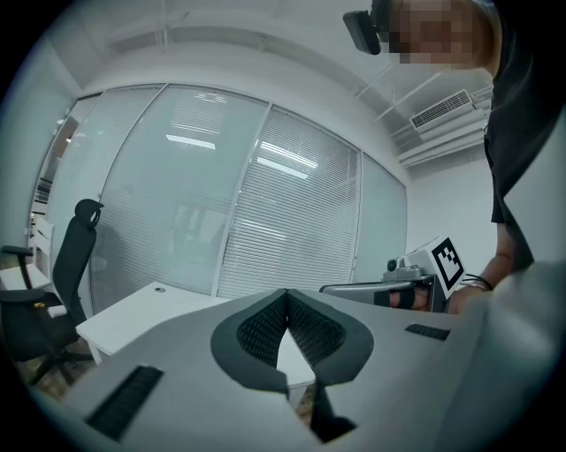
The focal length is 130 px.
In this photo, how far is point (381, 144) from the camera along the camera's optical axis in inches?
57.52

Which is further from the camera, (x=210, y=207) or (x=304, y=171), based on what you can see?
(x=304, y=171)

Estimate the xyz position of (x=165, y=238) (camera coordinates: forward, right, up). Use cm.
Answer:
(64.8, -70.9, -8.0)

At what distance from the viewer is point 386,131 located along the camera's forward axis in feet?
5.256

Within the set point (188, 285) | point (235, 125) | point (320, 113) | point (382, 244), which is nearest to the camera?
point (188, 285)

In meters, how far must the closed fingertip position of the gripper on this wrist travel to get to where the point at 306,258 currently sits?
0.883

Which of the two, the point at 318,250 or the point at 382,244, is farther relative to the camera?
the point at 382,244

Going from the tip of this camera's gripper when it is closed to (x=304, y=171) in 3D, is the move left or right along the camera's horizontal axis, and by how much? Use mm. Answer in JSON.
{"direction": "right", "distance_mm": 158}

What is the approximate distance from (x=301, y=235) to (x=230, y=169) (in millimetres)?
673

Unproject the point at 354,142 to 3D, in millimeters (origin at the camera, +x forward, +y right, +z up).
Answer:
(1231, 775, 917)

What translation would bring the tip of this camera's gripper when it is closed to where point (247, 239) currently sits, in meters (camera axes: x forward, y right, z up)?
(0.725, -0.242, -0.038)

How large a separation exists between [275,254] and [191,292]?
58.4 cm

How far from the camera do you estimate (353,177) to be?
3.916ft

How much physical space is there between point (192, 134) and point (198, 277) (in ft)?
3.200

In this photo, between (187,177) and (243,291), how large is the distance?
0.822 meters

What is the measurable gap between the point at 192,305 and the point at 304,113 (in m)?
1.706

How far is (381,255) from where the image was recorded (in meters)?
1.244

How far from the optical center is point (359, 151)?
126.2 cm

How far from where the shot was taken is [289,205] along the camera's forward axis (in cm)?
94.6

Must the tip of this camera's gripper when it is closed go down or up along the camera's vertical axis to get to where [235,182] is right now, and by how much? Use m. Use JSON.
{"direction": "up", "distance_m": 0.338}

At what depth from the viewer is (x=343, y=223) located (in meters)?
1.095

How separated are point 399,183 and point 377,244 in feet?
3.665

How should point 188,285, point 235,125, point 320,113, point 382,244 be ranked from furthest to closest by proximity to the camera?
point 382,244
point 320,113
point 235,125
point 188,285

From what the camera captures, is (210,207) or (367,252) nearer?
(210,207)

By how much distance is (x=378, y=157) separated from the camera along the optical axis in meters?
1.387

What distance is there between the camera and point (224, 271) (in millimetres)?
770

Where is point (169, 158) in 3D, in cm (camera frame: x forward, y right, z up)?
(67.1, -76.2, 44.9)
